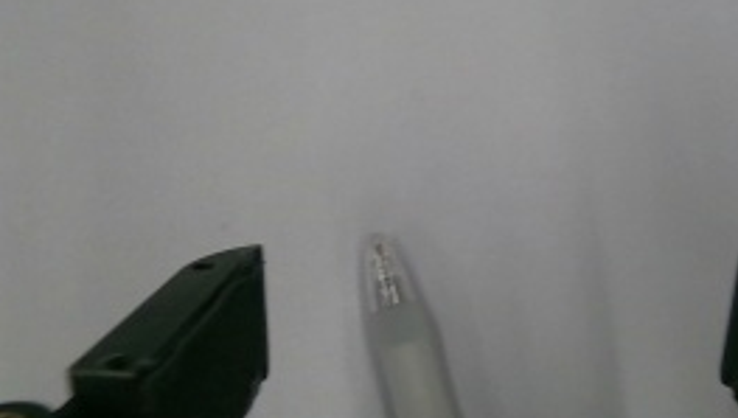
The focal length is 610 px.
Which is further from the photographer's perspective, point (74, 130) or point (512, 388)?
point (74, 130)

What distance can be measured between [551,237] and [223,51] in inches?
3.43

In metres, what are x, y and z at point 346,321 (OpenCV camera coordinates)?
(-0.005, 0.024, 0.133)

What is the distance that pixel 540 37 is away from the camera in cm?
14.0

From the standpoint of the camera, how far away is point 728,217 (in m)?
0.127

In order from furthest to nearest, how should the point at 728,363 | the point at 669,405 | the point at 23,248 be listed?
the point at 23,248, the point at 669,405, the point at 728,363

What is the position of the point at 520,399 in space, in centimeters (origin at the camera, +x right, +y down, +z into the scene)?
(3.2, 4.0, 12.5)

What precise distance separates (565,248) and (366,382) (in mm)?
52

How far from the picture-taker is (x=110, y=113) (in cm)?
14.9

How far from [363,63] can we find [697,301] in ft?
0.301

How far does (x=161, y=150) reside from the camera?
146 mm

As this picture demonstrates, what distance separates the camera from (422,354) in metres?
0.129

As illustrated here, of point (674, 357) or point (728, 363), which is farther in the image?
point (674, 357)

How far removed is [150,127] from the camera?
0.147 m

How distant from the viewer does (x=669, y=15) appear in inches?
5.42

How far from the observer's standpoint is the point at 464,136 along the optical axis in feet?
0.452

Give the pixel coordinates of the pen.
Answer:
(419, 396)
